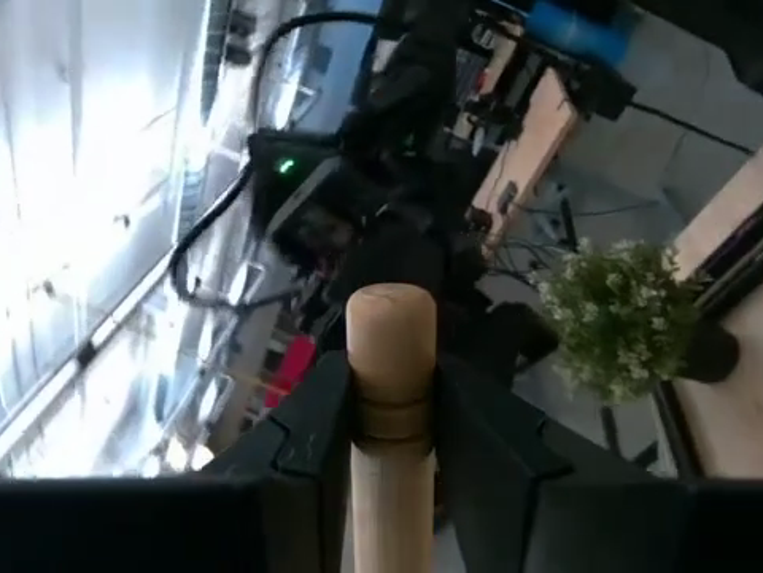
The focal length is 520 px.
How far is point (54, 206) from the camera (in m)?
3.330
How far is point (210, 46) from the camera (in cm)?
405.6
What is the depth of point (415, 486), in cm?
10.0
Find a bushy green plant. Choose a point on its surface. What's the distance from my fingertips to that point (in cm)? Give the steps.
Where the fingertips would meet: at (393, 381), depth ≈ 11.0 cm
Bushy green plant: at (619, 304), depth ≈ 52.0 cm
Ahead = object depth - fingertip depth = 52.0 - 11.0 = 41.0 cm
Right of the fingertips ≈ 26.7 cm
Down from the fingertips ≈ -0.5 cm
Total distance = sqrt(ahead^2 + right^2 + down^2) = sqrt(41.0^2 + 26.7^2 + (-0.5)^2) = 48.9 cm
